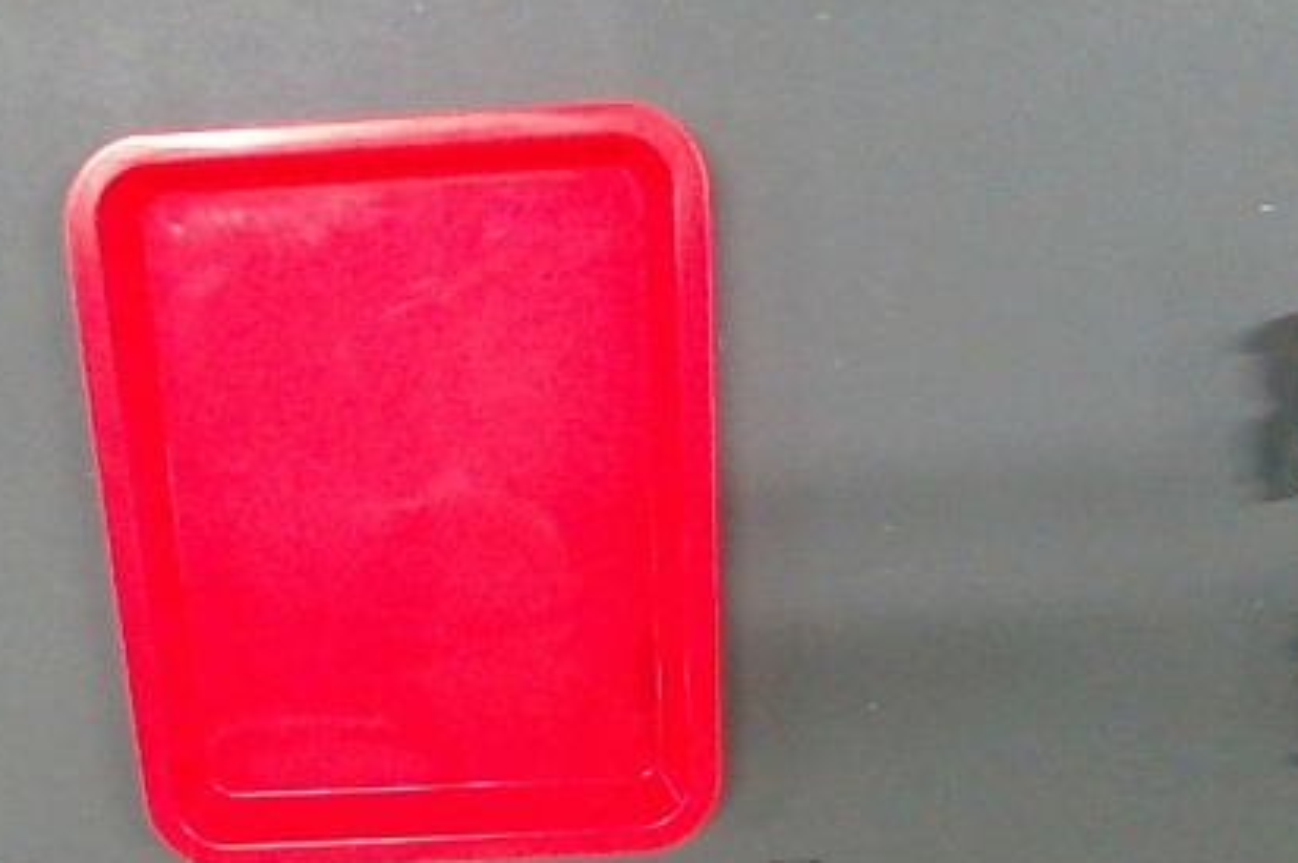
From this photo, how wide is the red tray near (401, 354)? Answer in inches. 10.4 in
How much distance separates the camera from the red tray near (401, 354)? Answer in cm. 53.9 cm
